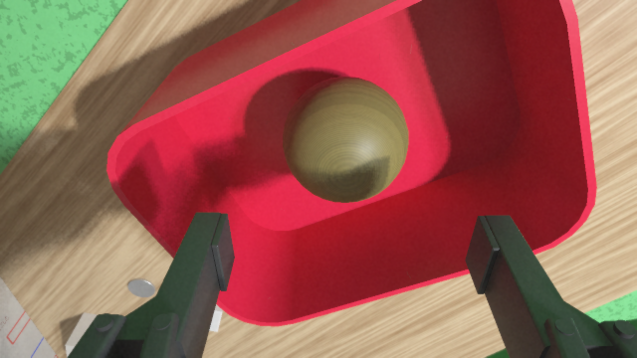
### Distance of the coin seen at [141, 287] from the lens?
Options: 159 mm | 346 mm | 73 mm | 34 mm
346 mm

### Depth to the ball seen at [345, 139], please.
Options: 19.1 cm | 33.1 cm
19.1 cm

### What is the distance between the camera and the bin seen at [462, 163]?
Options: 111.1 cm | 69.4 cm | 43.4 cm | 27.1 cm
27.1 cm

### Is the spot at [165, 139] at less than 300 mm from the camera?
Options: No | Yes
Yes

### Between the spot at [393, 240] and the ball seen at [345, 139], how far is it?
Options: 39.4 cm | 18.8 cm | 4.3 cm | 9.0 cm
9.0 cm

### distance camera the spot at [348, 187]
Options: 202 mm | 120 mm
202 mm

